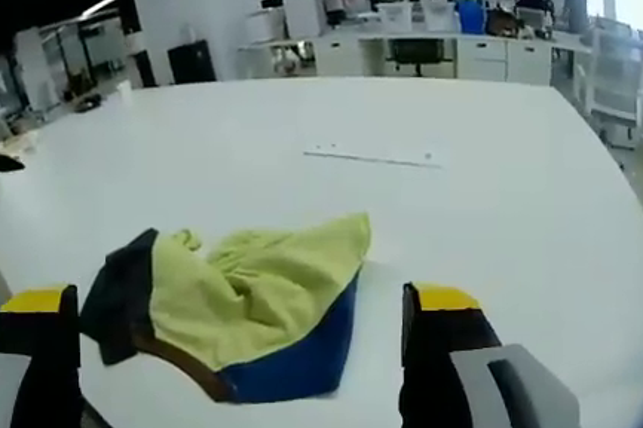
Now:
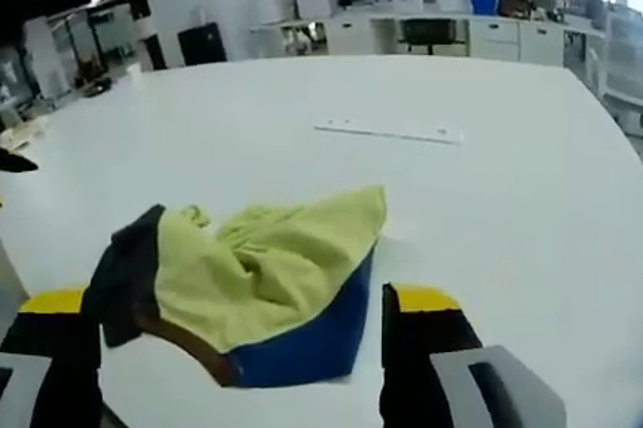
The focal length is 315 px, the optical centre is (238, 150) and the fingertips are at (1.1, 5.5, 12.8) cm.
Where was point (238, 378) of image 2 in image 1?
[231, 394]
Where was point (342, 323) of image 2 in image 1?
[328, 343]
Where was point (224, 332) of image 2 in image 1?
[217, 351]
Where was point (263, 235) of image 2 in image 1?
[253, 260]
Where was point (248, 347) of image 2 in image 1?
[239, 365]
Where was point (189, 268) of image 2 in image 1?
[183, 292]
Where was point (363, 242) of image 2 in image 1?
[348, 267]
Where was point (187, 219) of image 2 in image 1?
[179, 242]
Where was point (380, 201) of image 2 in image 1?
[365, 227]
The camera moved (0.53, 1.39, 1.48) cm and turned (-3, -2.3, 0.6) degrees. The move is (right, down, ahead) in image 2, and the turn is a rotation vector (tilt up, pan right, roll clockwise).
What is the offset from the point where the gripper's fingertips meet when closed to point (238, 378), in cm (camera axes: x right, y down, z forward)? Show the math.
In image 1: (231, 394)
Lens distortion: too large to triangulate
Depth by eye ≈ 22.1 cm
Right of the camera ≈ -0.1 cm
Down from the camera ≈ 19.7 cm
Offset = (right, down, depth) − fingertips = (-0.1, 19.7, 22.1) − (1.1, 5.5, 12.8) = (-1.2, 14.2, 9.3) cm
Would closing now pinch that exact spot? no
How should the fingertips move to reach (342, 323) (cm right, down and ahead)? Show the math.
In image 1: (328, 343)
Lens distortion: too large to triangulate
Depth by eye ≈ 23.6 cm
Right of the camera ≈ 9.1 cm
Down from the camera ≈ 15.1 cm
Offset = (right, down, depth) − fingertips = (9.1, 15.1, 23.6) − (1.1, 5.5, 12.8) = (8.0, 9.6, 10.8) cm
Would closing now pinch that exact spot? no
